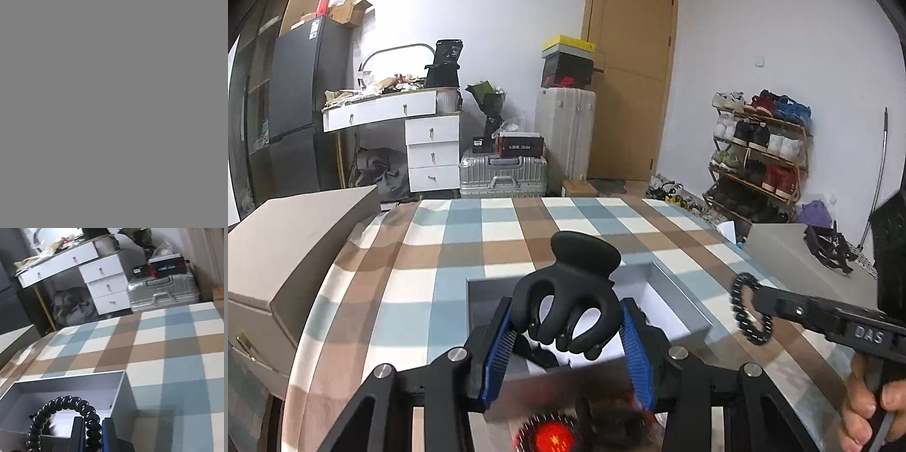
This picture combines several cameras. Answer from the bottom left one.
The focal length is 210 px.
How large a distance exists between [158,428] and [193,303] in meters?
1.253

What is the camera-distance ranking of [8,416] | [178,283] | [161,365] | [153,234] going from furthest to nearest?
[153,234] → [178,283] → [161,365] → [8,416]

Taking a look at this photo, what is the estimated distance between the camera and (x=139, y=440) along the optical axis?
211mm

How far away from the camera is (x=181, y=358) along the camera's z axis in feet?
1.074

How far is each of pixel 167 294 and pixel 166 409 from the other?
1.198 metres

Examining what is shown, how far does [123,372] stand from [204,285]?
1429mm

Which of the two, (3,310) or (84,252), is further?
(3,310)

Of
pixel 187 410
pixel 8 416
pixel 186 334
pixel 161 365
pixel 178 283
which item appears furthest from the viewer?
pixel 178 283

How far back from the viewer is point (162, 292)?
1337 mm

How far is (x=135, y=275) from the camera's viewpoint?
146.6cm

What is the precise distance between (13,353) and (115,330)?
312mm

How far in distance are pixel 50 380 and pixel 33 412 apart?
3.32 inches

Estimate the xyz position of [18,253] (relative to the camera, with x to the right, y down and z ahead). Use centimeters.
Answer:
(-97.6, -97.3, 194.2)

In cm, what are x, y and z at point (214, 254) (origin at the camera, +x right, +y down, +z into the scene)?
(74.2, -63.5, 127.9)

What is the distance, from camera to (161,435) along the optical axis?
209 mm

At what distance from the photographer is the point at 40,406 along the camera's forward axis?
30.2cm

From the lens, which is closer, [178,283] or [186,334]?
[186,334]

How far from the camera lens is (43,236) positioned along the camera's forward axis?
1.908 meters

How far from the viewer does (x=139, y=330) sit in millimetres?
470

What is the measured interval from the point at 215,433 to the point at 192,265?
1.472 metres

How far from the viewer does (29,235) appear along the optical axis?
200.0 centimetres

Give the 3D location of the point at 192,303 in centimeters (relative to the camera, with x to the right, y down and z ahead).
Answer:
(54.0, -25.7, 131.4)

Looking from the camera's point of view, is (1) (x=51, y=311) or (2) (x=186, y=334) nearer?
(2) (x=186, y=334)
